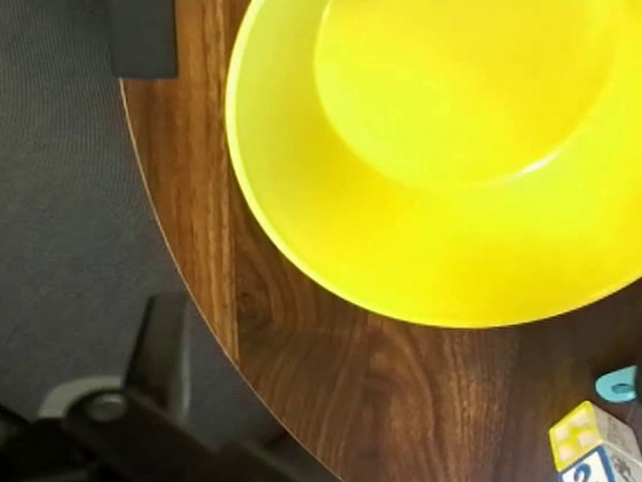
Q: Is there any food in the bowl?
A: No, the bowl is empty.
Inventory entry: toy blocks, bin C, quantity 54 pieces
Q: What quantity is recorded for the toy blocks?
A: 54 pieces
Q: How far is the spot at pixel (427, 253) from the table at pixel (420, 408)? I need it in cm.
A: 13.1 centimetres.
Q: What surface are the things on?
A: A brown wooden table
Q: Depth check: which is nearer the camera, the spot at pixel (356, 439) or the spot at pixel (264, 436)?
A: The spot at pixel (356, 439).
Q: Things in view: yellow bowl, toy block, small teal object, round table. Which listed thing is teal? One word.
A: Object
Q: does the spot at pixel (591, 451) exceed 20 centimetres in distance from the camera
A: Yep.
